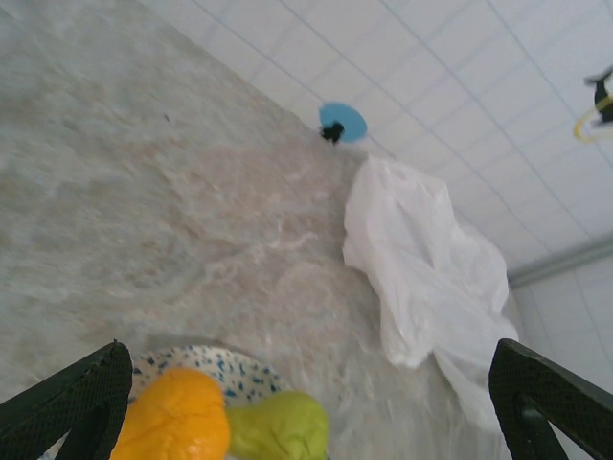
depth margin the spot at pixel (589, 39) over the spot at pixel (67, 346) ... 24 cm
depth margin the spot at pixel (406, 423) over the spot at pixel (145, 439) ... 23 cm
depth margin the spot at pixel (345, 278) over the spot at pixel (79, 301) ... 21 cm
